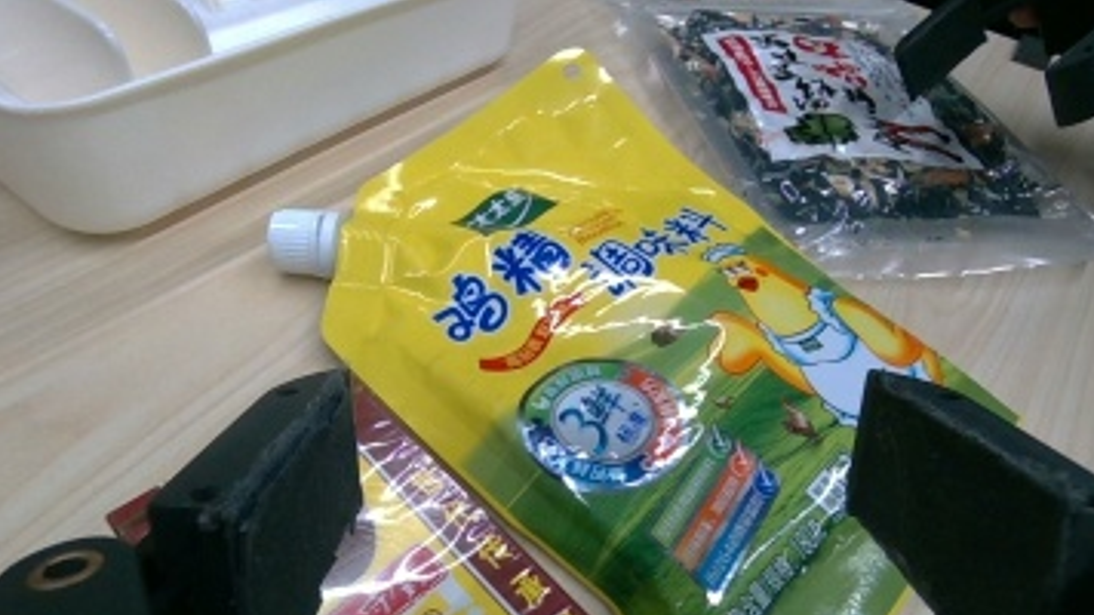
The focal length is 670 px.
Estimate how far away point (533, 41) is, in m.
0.341
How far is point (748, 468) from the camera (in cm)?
16.1
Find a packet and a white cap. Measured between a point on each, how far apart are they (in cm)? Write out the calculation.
Packet: at (603, 342), depth ≈ 18.6 cm
White cap: at (299, 232), depth ≈ 20.0 cm
Difference in the image plane ≈ 9.6 cm
Depth difference = 20.0 - 18.6 = 1.4 cm
Total distance = √(difference in the image plane² + depth difference²) = √(9.6² + 1.4²) = 9.7 cm
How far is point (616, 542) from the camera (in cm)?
15.0
